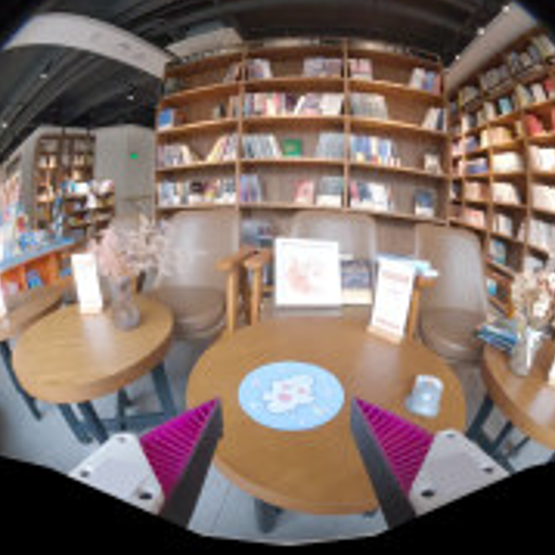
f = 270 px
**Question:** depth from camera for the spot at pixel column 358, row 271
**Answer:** Somewhere near 123.2 centimeters.

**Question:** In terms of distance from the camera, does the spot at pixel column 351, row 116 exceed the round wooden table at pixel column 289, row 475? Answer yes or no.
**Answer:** yes

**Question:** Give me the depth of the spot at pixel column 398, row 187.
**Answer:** 212.6 centimeters.

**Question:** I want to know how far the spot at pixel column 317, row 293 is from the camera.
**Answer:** 116.4 centimeters, roughly.

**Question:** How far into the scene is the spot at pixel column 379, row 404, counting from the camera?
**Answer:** That's 45.0 centimeters.

